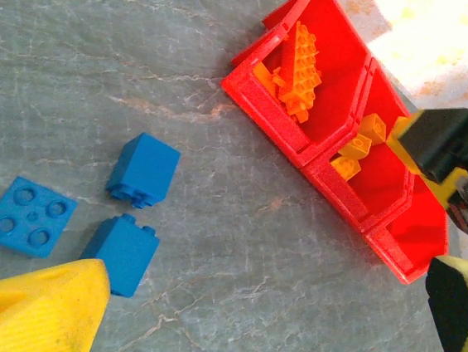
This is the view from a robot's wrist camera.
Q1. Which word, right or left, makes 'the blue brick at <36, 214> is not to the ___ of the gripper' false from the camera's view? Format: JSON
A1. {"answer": "left"}

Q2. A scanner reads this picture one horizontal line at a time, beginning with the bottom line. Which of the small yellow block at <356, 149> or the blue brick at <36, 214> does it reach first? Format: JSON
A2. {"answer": "the blue brick"}

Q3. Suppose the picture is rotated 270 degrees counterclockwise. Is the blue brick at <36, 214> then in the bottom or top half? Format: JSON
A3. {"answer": "top"}

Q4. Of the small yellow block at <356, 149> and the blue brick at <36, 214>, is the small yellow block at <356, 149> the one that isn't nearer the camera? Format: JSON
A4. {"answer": "yes"}

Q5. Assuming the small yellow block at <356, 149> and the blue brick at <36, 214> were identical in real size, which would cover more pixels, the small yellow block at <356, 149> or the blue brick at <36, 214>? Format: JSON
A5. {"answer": "the blue brick"}

